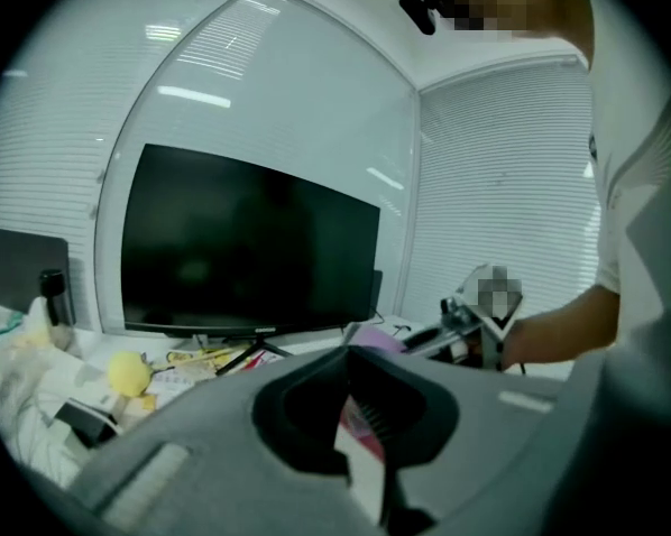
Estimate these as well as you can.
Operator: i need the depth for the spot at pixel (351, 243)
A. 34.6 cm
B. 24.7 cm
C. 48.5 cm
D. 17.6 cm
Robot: C
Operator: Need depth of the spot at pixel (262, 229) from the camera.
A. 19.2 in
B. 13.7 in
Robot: B
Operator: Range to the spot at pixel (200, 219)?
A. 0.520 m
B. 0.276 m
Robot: B
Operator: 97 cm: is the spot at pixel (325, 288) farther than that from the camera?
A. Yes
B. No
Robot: B
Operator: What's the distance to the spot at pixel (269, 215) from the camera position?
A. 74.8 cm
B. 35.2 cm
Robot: B
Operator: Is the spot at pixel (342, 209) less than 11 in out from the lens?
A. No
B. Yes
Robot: A
